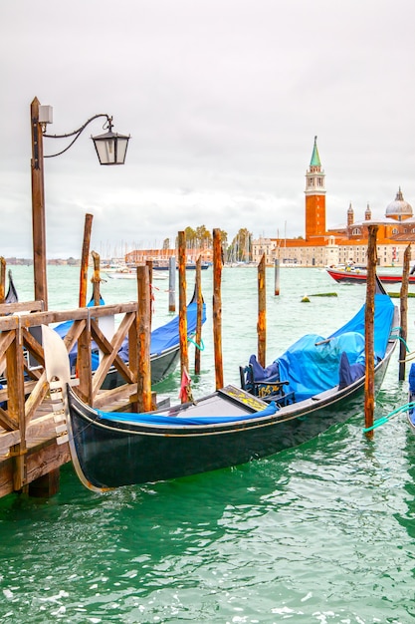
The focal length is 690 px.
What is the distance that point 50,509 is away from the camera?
4.10 meters

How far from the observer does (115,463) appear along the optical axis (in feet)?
13.4

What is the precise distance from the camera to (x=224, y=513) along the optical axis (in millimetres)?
4227

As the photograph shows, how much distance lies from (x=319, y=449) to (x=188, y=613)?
2.68 metres

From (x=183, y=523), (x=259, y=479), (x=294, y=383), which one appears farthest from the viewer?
(x=294, y=383)

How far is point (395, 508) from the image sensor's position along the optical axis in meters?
4.35

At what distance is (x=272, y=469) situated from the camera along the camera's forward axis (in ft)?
16.5

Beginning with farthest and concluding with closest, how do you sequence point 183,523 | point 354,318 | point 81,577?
point 354,318, point 183,523, point 81,577

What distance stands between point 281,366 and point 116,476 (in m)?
2.55

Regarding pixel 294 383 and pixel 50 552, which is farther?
pixel 294 383

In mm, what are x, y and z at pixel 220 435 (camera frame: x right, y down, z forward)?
(87, 828, 4672)

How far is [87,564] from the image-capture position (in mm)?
3492

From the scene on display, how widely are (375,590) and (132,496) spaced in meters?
1.63

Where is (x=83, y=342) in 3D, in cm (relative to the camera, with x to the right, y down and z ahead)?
(-78, 19, 435)

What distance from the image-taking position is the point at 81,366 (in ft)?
14.3

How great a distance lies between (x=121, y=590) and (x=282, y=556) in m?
0.89

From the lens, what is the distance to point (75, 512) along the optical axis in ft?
13.4

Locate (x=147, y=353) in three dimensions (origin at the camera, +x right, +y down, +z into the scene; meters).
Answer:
(-0.42, 0.29, 4.90)

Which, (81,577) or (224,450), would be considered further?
(224,450)

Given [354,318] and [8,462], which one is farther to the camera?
[354,318]

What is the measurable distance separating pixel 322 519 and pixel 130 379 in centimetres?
174

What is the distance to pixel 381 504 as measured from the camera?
4.39 meters

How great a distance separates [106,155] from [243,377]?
227 cm
